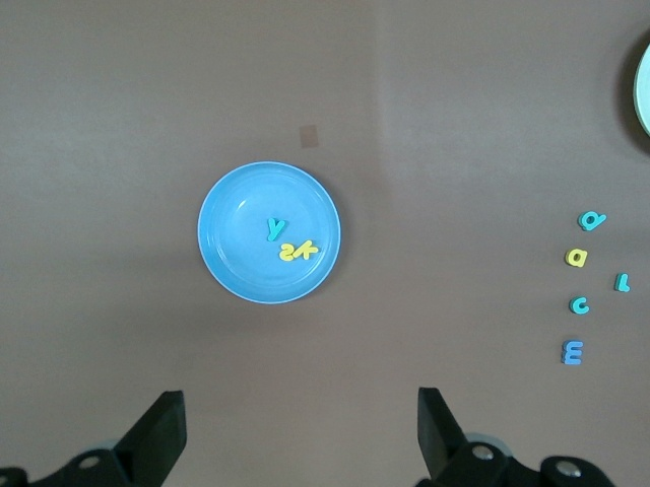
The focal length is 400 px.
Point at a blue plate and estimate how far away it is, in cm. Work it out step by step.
Position in the image: (256, 193)
Endpoints: (198, 232), (339, 232)
Span in pixels = 339 − 198 = 141 px
Real span ≈ 19.5 cm
Distance from the camera = focal length × real span ÷ span in pixels = 400 × 19.5 ÷ 141 = 55.3 cm
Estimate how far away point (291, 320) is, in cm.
58.4
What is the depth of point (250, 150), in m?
0.551
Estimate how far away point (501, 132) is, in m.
0.542
